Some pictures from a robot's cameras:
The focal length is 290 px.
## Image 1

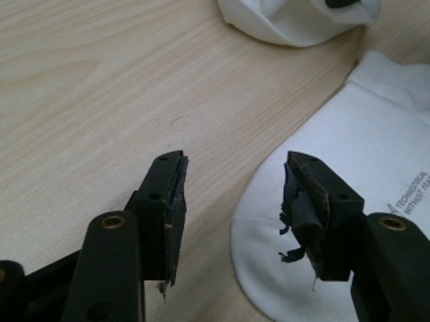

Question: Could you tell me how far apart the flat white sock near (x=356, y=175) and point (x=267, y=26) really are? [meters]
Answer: 0.104 m

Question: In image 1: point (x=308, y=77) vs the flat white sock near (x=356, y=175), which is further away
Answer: point (x=308, y=77)

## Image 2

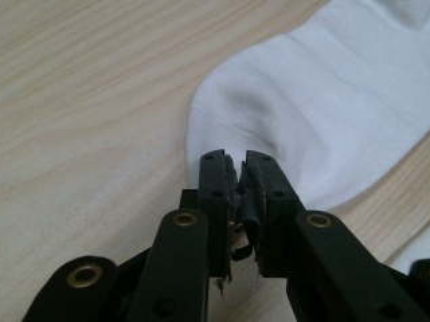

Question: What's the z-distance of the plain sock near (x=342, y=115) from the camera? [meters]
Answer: 0.134 m

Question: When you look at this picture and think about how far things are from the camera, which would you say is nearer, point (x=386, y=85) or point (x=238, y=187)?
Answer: point (x=238, y=187)

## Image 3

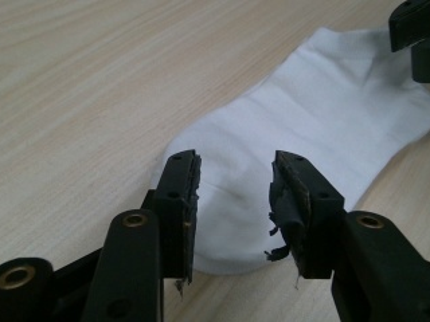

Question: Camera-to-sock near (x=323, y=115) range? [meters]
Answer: 0.178 m

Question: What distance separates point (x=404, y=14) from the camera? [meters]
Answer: 0.151 m

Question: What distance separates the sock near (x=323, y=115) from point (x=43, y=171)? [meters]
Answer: 0.156 m

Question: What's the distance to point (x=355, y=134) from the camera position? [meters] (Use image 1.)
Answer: 0.161 m

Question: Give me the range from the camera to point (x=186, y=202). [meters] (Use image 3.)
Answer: 0.076 m

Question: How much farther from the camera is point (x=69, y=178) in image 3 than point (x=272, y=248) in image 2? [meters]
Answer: 0.059 m

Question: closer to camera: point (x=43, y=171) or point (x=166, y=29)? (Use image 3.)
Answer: point (x=43, y=171)

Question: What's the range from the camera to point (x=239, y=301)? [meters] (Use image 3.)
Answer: 0.121 m

